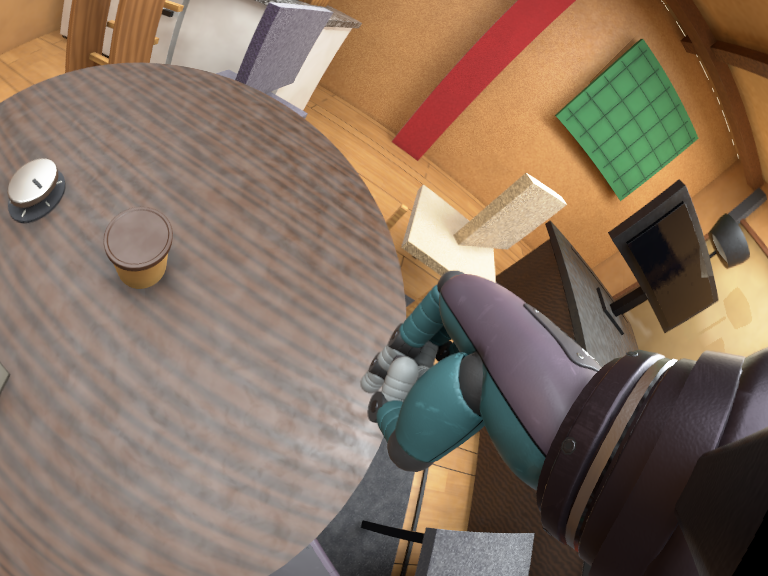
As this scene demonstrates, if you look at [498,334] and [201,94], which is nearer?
[498,334]

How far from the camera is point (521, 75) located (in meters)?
2.16

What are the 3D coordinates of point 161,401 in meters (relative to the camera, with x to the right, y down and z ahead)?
(-0.288, 0.147, 0.301)

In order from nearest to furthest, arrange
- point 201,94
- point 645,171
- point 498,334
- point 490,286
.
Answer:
point 498,334, point 490,286, point 201,94, point 645,171

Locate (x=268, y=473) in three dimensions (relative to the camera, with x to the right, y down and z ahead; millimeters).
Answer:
(-155, 249, 336)

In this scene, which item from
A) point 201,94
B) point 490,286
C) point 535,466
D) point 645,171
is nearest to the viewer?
point 535,466

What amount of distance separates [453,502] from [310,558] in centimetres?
89.0

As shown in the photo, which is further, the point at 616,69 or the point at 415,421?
the point at 616,69

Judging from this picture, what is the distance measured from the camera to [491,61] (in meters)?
1.98

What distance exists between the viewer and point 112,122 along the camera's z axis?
0.41 m

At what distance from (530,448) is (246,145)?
0.75 m

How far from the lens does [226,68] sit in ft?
4.40

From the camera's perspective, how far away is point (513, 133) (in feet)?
8.55

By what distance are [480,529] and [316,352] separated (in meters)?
1.33

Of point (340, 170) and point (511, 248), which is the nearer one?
point (340, 170)

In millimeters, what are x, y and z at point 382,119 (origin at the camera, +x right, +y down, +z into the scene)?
(-16, -1750, 2834)

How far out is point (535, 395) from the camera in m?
0.07

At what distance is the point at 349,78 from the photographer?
2.56m

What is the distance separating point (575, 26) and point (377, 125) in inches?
89.10

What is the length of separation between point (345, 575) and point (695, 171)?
4709 millimetres

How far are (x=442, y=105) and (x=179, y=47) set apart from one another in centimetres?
220.6

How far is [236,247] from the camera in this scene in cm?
47.9

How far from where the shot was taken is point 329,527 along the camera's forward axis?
894 millimetres
